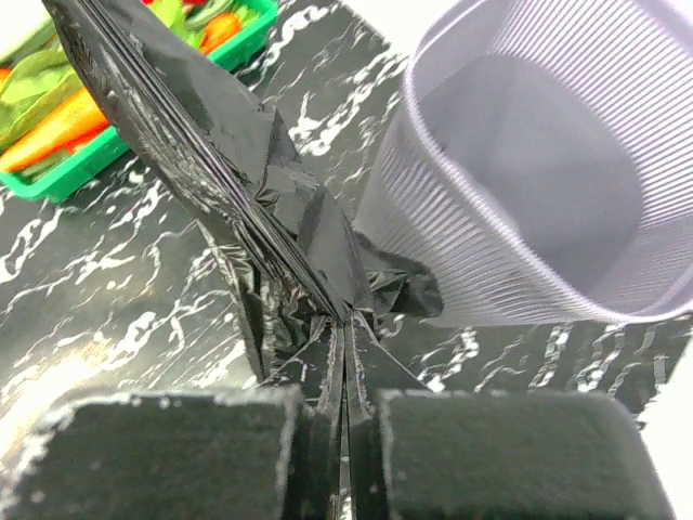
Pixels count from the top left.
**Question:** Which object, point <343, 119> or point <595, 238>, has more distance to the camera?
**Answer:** point <343, 119>

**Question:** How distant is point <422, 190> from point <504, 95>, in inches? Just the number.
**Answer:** 9.3

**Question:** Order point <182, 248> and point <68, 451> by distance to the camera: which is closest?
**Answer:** point <68, 451>

